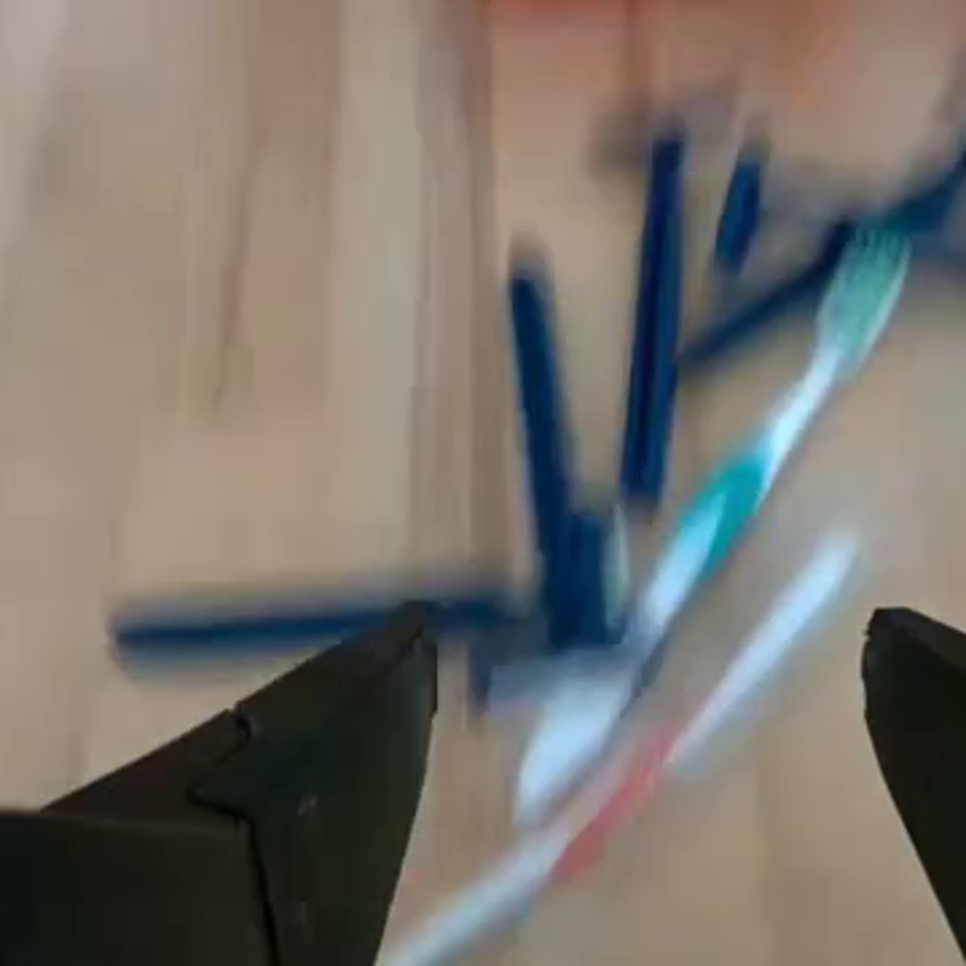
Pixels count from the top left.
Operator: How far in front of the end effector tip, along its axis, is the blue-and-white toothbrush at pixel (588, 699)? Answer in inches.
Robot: ~2.5 in
